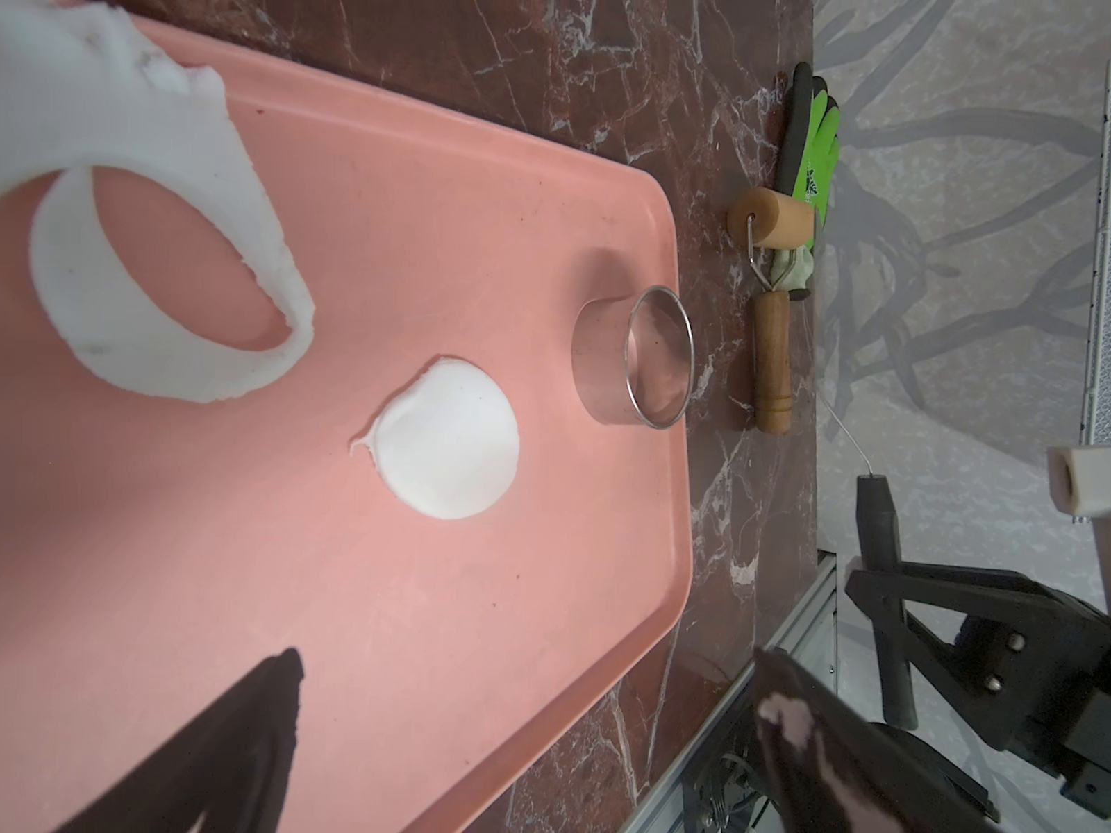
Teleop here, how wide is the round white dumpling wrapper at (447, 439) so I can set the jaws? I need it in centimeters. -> 6.3 cm
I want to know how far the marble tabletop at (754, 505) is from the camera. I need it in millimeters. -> 433 mm
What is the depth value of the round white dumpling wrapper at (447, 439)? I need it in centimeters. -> 19.0 cm
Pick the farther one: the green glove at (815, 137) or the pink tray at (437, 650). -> the green glove
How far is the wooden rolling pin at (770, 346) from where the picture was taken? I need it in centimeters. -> 40.3 cm
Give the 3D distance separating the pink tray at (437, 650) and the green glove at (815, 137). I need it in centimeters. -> 54.5 cm
